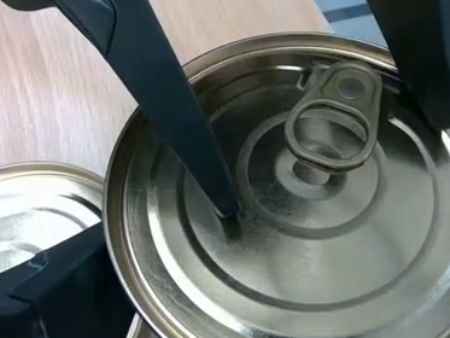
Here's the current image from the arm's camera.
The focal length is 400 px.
[request] Work out how far left or right the can at <349, 280> is from the claw. Tell me briefly.
[reply] Estimate: 0.4 centimeters right.
[request] How far off is the can at <349, 280> from whoever took this picture? Answer in a sentence.
[reply] It's roughly 7.7 centimeters from the lens.
